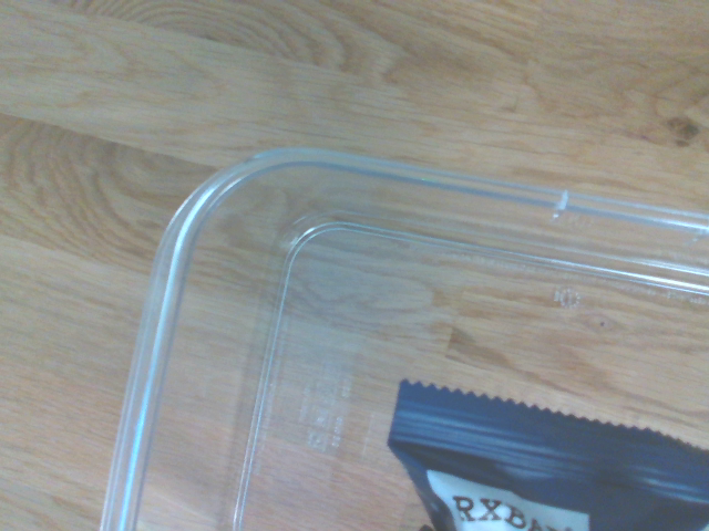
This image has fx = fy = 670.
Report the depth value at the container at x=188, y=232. 28.4 centimeters
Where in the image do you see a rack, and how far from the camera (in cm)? Can't see any rack
